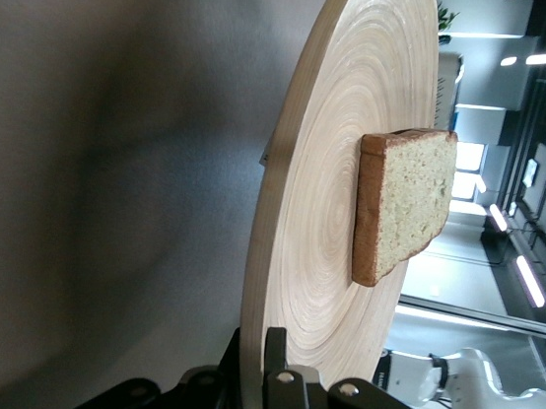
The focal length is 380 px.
The surface at 447,374 and the surface at 164,301 differ in depth, and the closer of them is the surface at 164,301.
Between the surface at 294,341 and the surface at 154,117, the greater distance from the camera belongs to the surface at 294,341.
Of the surface at 136,286 and the surface at 182,274, the one with the larger depth is the surface at 182,274.
